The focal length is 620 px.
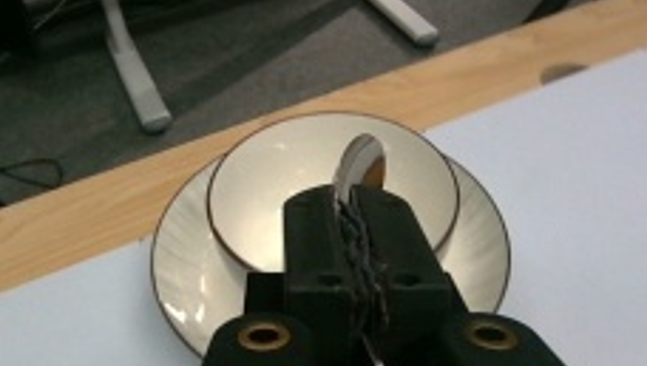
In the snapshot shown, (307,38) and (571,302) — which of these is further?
(307,38)

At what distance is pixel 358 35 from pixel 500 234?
1.444 meters

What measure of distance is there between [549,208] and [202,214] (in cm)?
19.9

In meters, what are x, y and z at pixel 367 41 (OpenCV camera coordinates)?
(0.113, -0.374, 1.668)

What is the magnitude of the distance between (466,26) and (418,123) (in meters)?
1.321

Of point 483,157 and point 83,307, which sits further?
point 483,157

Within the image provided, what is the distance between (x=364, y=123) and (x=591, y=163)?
16.5cm

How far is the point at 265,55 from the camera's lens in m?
1.636

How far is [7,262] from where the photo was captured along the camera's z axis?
0.374 metres

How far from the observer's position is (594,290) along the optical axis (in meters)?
0.323

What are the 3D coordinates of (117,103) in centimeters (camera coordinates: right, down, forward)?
(-51.3, -19.7, 151.6)

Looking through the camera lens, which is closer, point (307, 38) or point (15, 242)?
point (15, 242)

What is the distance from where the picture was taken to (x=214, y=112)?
4.819 ft

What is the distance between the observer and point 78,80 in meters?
1.598

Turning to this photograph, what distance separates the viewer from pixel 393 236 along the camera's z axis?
0.096m

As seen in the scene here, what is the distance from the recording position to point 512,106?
43.7cm

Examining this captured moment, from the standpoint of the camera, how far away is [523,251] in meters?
0.344
